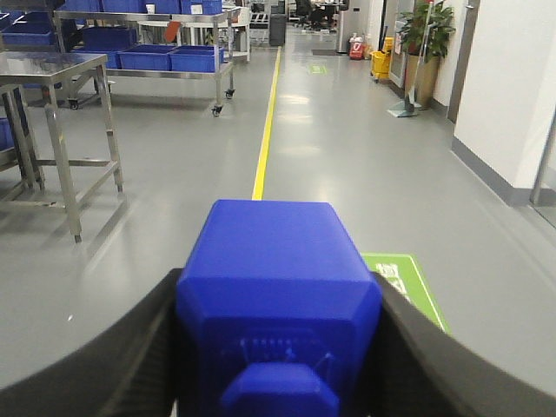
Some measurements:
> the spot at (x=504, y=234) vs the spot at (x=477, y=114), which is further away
Looks like the spot at (x=477, y=114).
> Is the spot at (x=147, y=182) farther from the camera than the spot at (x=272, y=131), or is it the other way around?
I think the spot at (x=272, y=131).
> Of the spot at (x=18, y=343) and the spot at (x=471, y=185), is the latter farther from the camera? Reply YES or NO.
YES
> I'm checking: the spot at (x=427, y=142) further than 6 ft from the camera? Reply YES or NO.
YES
